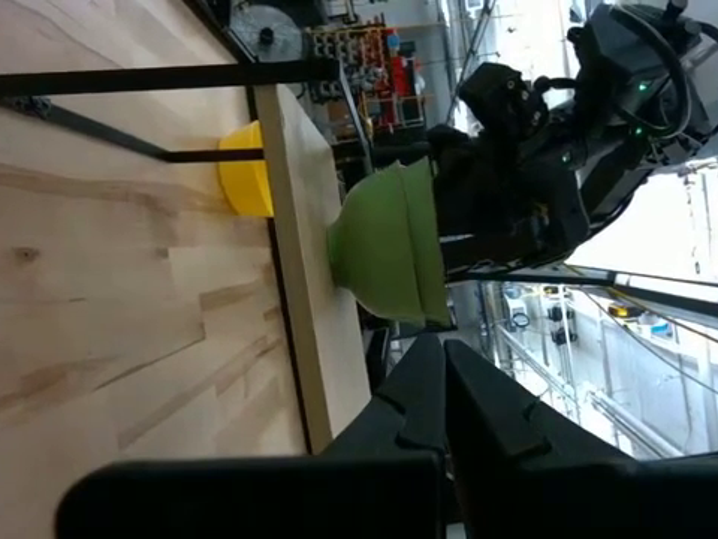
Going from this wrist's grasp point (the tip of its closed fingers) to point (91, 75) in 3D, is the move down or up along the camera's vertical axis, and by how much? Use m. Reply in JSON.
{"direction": "up", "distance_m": 0.113}

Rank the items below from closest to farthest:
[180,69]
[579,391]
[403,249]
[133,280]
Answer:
1. [180,69]
2. [403,249]
3. [133,280]
4. [579,391]

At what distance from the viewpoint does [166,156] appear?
432mm

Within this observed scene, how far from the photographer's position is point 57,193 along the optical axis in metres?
0.29

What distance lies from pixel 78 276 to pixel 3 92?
0.340 feet

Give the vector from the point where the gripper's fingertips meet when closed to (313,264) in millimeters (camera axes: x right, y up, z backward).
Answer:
(-45, 23, -168)

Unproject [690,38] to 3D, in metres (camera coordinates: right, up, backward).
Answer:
(0.223, 0.156, -0.305)

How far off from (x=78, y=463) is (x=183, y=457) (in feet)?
0.37

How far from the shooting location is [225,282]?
526 mm

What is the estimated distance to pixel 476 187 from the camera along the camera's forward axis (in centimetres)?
35.2

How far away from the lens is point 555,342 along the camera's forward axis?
346.9 cm

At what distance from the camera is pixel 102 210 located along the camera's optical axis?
33.6cm

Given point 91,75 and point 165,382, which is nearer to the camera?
point 91,75

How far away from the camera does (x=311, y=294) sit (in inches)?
10.22

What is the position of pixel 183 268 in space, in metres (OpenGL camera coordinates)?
(-0.152, 0.000, -0.437)

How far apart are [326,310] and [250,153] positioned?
0.21 metres

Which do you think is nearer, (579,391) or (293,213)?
(293,213)

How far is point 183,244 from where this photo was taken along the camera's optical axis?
0.44 metres

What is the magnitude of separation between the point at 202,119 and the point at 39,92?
0.28m

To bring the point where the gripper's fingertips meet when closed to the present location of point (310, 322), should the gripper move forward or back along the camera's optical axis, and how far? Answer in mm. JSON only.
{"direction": "forward", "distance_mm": 144}

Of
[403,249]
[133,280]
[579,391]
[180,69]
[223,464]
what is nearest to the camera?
[223,464]

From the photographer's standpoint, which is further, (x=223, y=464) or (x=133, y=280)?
(x=133, y=280)

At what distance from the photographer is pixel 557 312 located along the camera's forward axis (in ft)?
11.33

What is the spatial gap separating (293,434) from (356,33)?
3668mm

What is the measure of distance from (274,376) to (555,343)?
10.737 feet

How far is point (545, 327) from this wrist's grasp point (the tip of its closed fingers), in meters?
3.67

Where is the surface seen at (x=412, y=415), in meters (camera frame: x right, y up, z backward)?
(0.008, -0.021, -0.068)
